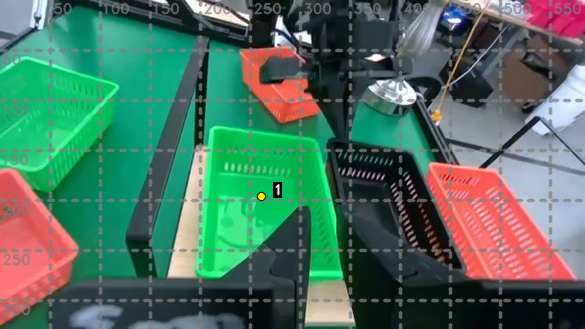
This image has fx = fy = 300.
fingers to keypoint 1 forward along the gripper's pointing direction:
19.5 centimetres
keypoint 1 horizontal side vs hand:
left
